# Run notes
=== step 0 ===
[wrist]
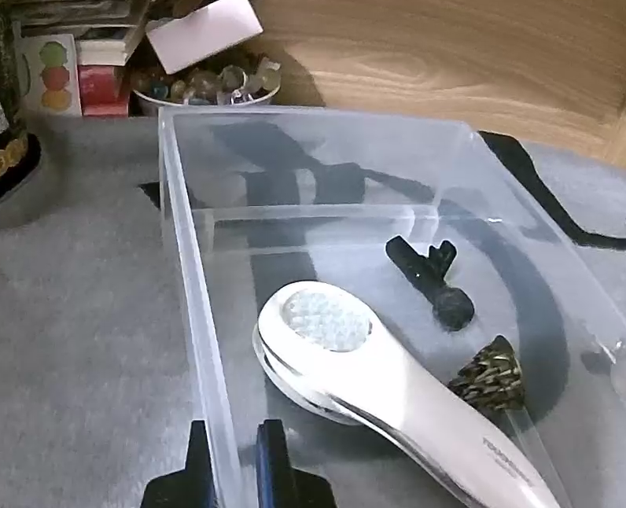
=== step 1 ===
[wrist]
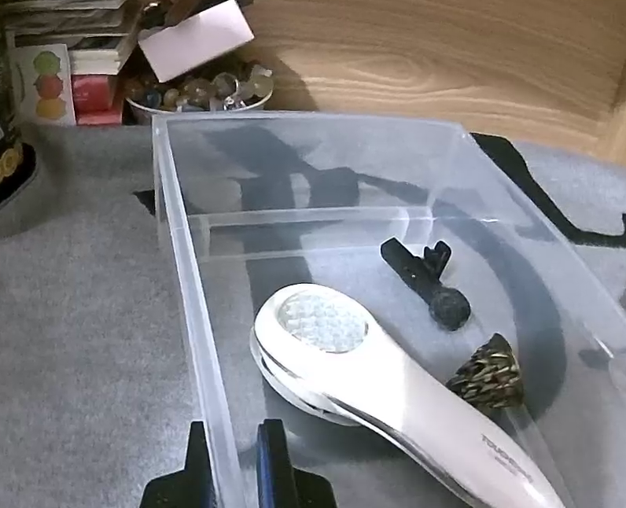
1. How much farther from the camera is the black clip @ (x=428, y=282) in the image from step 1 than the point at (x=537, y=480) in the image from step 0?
8.9 centimetres
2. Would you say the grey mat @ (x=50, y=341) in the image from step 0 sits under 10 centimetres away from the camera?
no
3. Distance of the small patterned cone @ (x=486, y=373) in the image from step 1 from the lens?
approx. 19.2 centimetres
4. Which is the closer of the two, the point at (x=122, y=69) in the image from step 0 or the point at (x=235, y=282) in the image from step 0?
the point at (x=235, y=282) in the image from step 0
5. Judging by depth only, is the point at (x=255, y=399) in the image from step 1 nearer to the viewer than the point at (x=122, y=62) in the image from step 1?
yes
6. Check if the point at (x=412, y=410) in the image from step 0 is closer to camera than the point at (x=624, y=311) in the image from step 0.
yes
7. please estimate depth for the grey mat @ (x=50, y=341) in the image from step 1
approx. 19.0 centimetres
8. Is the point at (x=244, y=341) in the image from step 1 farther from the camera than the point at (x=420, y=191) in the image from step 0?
no
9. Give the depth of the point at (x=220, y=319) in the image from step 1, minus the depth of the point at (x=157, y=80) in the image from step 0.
-8.8 centimetres
